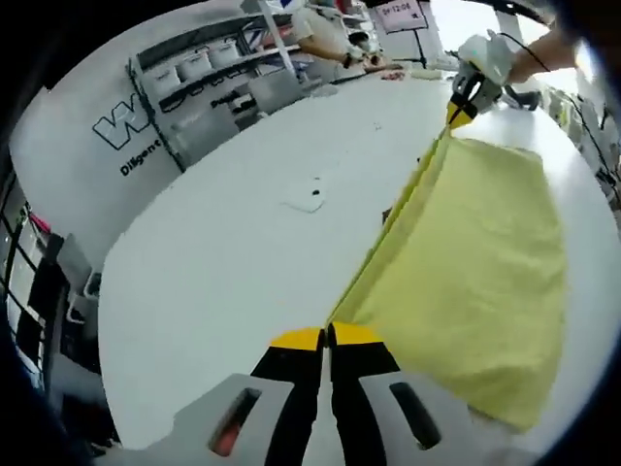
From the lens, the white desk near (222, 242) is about 256mm away.
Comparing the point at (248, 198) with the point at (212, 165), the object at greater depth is the point at (212, 165).
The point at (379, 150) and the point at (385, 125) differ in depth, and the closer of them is the point at (379, 150).
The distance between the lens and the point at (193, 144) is 1328mm.
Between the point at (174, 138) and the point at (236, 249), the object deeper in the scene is the point at (174, 138).
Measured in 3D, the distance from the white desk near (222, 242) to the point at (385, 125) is 376mm.
